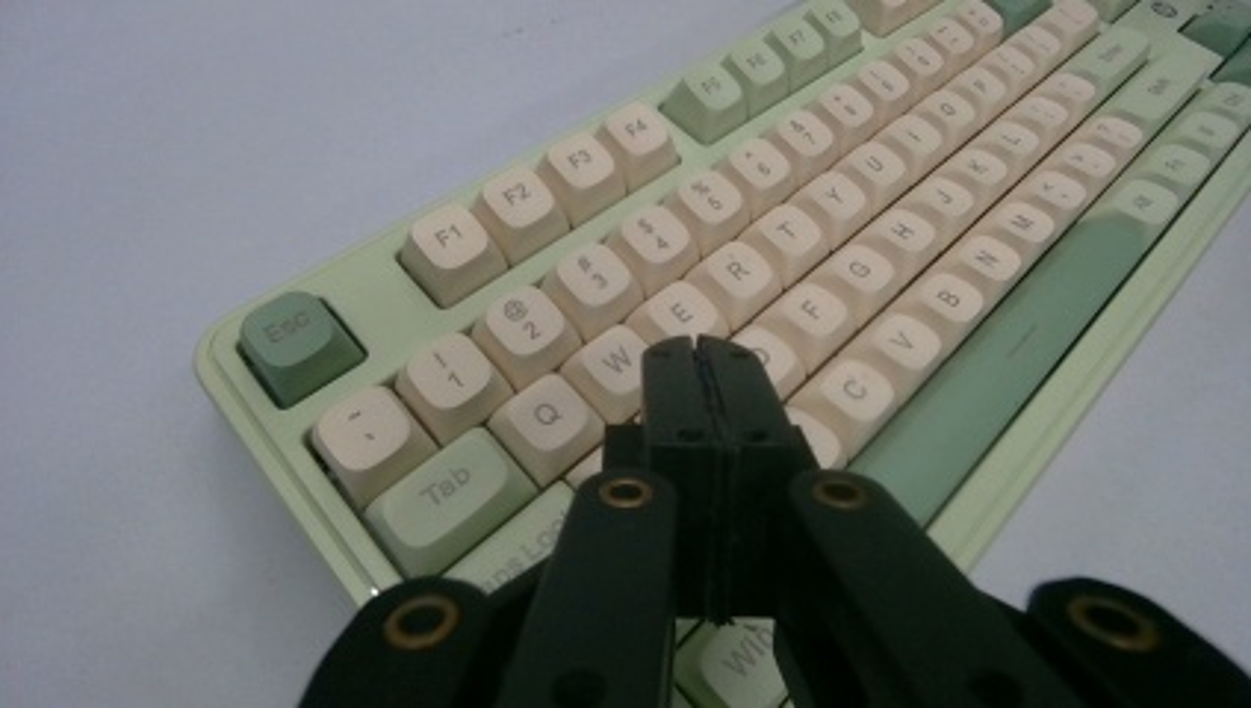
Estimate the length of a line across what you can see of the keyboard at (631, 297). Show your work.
Real span ~ 24.2 cm
Edges: (220, 322), (1186, 265)
Span in pixels = sqrt((1186 - 220)**2 + (322 - 265)**2) = 968 px
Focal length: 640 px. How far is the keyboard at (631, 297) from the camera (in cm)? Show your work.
Depth = focal length * real span / span in pixels = 640 * 24.2 / 968 = 16.0 cm
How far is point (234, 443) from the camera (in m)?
0.153
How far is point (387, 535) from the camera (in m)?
0.113
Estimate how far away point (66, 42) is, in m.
0.232
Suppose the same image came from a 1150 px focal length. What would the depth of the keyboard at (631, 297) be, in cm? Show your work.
Depth = focal length * real span / span in pixels = 1150 * 24.2 / 968 = 28.8 cm
